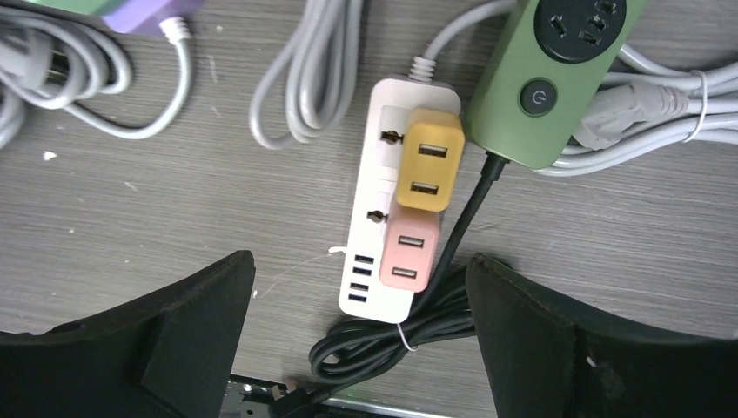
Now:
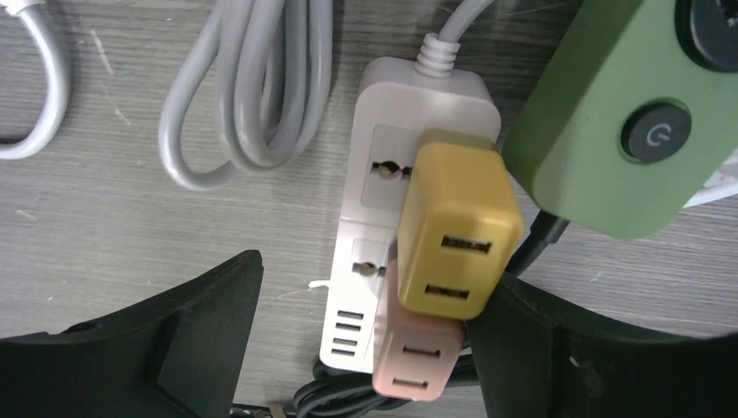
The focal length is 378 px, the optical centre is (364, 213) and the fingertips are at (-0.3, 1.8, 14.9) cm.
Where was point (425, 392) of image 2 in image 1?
[414, 281]
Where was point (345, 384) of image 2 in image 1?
[356, 335]
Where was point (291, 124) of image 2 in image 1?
[329, 108]
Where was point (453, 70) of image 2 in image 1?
[433, 79]
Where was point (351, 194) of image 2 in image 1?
[366, 158]
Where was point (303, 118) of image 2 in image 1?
[338, 103]
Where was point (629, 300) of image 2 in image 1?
[579, 268]
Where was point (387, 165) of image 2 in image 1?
[390, 134]
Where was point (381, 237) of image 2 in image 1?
[386, 189]
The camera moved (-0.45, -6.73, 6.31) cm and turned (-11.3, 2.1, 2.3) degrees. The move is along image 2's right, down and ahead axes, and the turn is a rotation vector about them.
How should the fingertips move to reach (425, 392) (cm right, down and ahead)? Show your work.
Match in image 1: (414, 281)
Lens distortion: small
With the camera's turn undone = (414, 281) rotated by (11.3, -2.1, -2.3) degrees = (400, 204)
Disparity in y = 204 - 392 = -188 px
Pixels from centre = 204 - 213 = -9 px
Depth = (focal length × move down - pixels from centre × move ahead) / disparity = (378 × (-6.73) - (-9) × 6.31) / (-188) = (-2543.94 - (-56.79)) / (-188) = -2487.15 / (-188) = 13.2 cm
Right of the camera = (x - centre x) × depth / focal length = (425 - 364) × 13.2 / 378 = 2.1 cm
Down from the camera = (y - centre y) × depth / focal length = (392 - 213) × 13.2 / 378 = 6.3 cm
From the fingertips = (right, down, depth) - fingertips = (2.1, 6.3, 13.2) - (-0.3, 1.8, 14.9) = (2.4, 4.5, -1.7) cm
Would closing now pinch that exact spot? maybe
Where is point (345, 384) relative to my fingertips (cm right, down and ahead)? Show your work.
Match in image 1: (356, 335)
Lens distortion: small
With the camera's turn undone = (356, 335) rotated by (11.3, -2.1, -2.3) degrees = (346, 257)
Disparity in y = 257 - 384 = -127 px
Pixels from centre = 257 - 213 = 44 px
Depth = (focal length × move down - pixels from centre × move ahead) / disparity = (378 × (-6.73) - 44 × 6.31) / (-127) = (-2543.94 - 277.64) / (-127) = -2821.58 / (-127) = 22.2 cm
Right of the camera = (x - centre x) × depth / focal length = (345 - 364) × 22.2 / 378 = -1.1 cm
Down from the camera = (y - centre y) × depth / focal length = (384 - 213) × 22.2 / 378 = 10.0 cm
From the fingertips = (right, down, depth) - fingertips = (-1.1, 10.0, 22.2) - (-0.3, 1.8, 14.9) = (-0.8, 8.2, 7.3) cm
Would closing now pinch that exact spot? no
